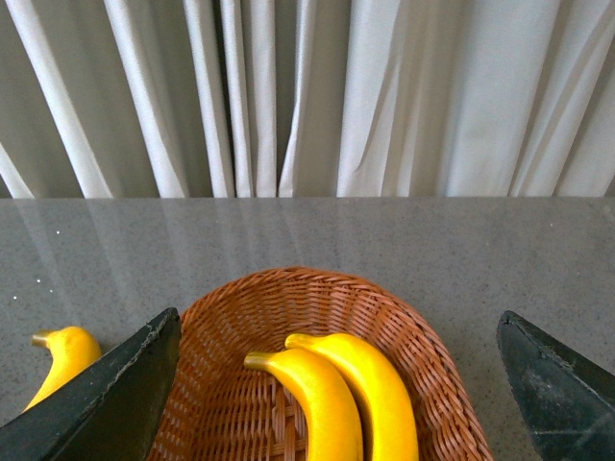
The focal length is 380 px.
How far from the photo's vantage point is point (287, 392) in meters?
0.320

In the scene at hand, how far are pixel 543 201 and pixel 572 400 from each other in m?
0.643

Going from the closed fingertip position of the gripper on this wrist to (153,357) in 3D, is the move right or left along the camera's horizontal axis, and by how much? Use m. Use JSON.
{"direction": "left", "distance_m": 0.041}

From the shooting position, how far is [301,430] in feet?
0.966

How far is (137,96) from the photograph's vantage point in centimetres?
56.0

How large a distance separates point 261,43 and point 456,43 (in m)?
0.262

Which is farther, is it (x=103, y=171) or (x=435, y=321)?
(x=103, y=171)

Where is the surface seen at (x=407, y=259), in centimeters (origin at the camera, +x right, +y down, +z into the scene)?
(13.0, 3.2, 49.6)

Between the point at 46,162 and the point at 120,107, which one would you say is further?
the point at 46,162

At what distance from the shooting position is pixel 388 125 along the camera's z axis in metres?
0.543

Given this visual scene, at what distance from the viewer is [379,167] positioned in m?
0.593

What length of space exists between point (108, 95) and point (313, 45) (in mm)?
334

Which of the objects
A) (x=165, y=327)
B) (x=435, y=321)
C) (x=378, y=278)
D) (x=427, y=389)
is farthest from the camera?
(x=378, y=278)

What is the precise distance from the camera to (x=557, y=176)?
0.597 m

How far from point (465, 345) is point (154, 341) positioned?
363 mm

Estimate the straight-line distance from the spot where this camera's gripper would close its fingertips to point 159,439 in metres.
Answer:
0.236

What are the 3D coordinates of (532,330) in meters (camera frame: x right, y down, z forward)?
(0.052, 0.022, 0.088)

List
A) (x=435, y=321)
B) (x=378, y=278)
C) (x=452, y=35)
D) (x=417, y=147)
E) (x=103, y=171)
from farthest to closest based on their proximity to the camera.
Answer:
(x=103, y=171) > (x=417, y=147) > (x=452, y=35) > (x=378, y=278) > (x=435, y=321)

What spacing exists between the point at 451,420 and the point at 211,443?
17.7 cm

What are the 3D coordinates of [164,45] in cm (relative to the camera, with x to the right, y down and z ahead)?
(-20.7, -27.4, 54.9)

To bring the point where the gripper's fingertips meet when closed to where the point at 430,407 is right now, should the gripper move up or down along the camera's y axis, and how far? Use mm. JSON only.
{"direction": "down", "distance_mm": 103}

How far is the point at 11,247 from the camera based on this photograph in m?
0.531

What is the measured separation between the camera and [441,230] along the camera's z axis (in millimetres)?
553

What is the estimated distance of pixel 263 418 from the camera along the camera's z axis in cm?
30.4

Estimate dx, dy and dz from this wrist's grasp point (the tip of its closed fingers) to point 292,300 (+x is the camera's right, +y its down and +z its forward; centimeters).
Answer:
(-2.3, 4.1, 27.5)

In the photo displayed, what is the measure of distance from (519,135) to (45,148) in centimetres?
75.0

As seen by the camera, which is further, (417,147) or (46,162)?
(46,162)
